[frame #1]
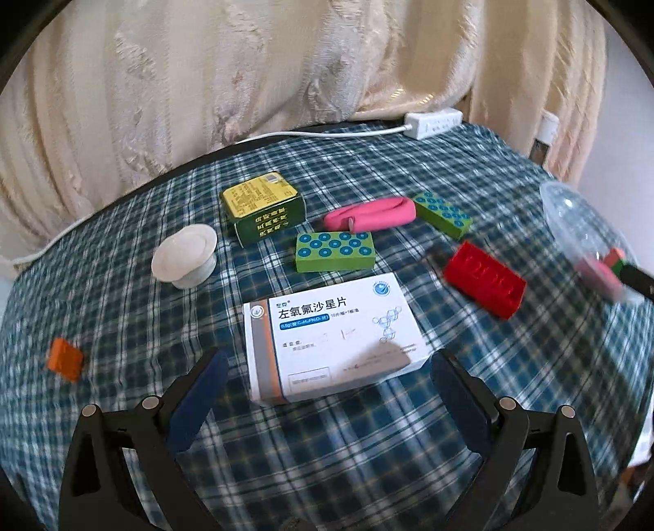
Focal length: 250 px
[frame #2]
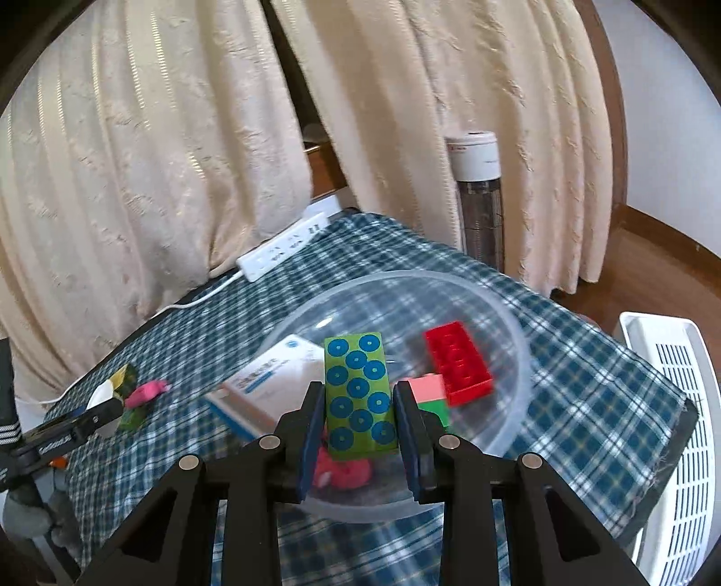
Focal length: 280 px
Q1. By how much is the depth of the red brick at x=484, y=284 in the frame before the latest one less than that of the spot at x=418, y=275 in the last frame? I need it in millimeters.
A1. 110 mm

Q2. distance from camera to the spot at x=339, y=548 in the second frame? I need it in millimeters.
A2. 129 mm

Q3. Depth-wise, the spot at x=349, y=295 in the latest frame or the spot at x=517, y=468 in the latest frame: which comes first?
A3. The spot at x=517, y=468 in the latest frame

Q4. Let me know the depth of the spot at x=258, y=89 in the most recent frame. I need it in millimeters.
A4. 300 mm

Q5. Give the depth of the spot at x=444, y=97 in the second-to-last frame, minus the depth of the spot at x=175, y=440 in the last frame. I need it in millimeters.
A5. 84 mm

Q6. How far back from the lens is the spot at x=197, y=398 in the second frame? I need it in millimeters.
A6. 274 mm

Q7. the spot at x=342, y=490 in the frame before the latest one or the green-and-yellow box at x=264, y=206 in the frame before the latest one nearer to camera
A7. The spot at x=342, y=490 in the frame before the latest one

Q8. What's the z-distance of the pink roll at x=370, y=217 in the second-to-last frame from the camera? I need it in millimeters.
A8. 194 mm

